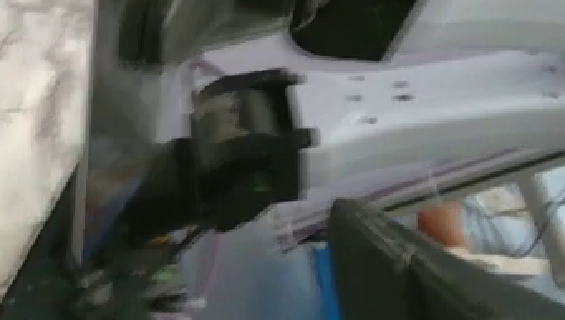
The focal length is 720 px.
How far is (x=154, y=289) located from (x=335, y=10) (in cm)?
27.3

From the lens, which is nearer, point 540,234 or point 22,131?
point 22,131

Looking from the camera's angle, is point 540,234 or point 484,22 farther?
point 540,234

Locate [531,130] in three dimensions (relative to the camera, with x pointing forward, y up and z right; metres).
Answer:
(0.464, 0.019, 0.147)

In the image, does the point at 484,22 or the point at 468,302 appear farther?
the point at 484,22

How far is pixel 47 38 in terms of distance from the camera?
1.639 feet

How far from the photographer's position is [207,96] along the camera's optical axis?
46.6cm

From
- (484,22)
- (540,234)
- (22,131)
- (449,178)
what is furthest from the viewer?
(540,234)

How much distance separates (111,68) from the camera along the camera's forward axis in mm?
159

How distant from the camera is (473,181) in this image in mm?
795

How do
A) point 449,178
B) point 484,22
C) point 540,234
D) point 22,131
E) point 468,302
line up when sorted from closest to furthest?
1. point 468,302
2. point 484,22
3. point 22,131
4. point 449,178
5. point 540,234

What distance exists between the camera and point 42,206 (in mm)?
428

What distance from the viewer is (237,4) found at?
0.21m

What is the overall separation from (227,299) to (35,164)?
0.890 feet

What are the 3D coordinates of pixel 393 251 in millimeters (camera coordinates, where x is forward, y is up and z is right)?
(120, -14, 17)

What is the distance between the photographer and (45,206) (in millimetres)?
430

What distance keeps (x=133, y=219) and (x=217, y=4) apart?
12.51 inches

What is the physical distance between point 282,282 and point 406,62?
33.7cm

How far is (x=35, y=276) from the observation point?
397mm

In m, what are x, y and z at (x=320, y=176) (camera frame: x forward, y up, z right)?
(0.462, -0.010, 0.022)

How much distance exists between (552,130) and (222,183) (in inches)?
7.94

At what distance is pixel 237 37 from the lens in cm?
20.0

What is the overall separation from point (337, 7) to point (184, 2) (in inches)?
7.07
